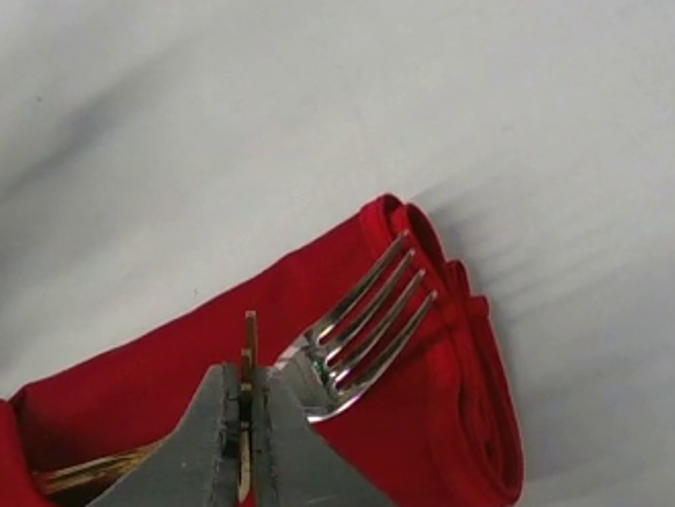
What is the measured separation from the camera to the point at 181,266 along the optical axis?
0.874 feet

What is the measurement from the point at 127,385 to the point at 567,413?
0.426 feet

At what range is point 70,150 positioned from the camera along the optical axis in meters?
0.311

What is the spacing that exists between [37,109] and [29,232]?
57mm

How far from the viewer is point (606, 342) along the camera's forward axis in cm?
19.9

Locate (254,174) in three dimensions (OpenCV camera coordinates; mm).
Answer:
(-28, -26, 265)

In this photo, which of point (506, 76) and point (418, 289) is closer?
point (418, 289)

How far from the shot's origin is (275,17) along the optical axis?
284 mm

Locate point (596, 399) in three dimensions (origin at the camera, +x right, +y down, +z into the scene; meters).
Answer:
(0.061, 0.035, 0.195)

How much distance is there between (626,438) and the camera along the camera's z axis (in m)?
0.189

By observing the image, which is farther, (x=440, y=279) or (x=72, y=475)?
(x=72, y=475)

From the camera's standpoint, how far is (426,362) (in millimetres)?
207

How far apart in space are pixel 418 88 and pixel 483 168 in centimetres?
3.6

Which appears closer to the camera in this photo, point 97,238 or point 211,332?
point 211,332

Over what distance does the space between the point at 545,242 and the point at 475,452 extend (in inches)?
2.28

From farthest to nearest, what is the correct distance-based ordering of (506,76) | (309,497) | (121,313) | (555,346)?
(121,313), (506,76), (555,346), (309,497)

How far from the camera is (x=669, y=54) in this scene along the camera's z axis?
8.51 inches

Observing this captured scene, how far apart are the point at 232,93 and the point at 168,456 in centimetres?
20.4

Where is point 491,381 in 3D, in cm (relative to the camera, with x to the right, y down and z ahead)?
(3.8, 3.2, 20.2)

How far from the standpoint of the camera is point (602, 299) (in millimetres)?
203

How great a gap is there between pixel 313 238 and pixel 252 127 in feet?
0.165

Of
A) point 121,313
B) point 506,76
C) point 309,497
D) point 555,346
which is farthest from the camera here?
point 121,313

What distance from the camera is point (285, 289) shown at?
240mm
